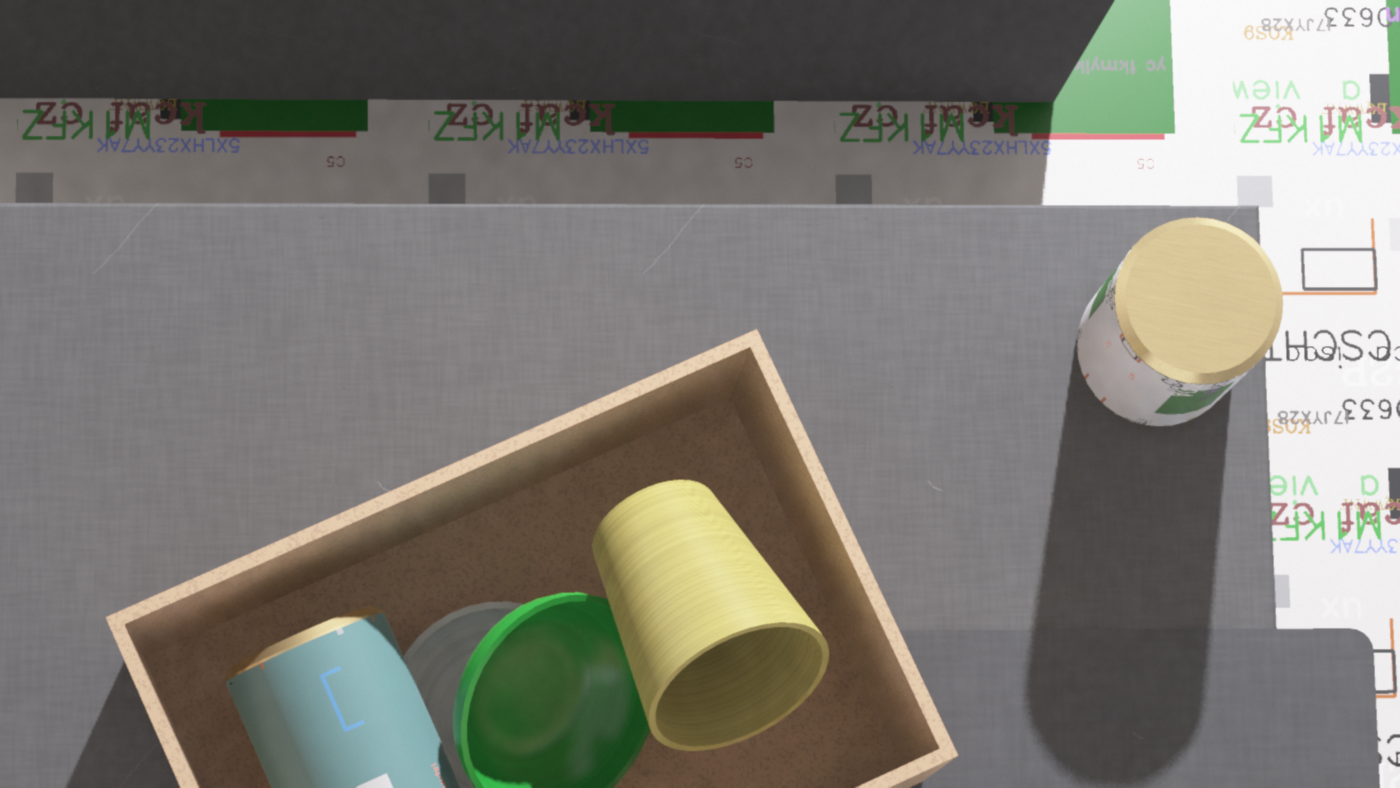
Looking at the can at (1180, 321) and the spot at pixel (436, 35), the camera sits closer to the can at (1180, 321).
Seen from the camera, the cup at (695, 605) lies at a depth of 5.3 feet.
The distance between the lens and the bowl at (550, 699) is 5.6 feet.
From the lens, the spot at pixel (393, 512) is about 5.4 feet away.
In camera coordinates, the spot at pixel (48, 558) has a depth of 5.7 feet.
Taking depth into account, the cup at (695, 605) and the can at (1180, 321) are 0.8 feet apart.
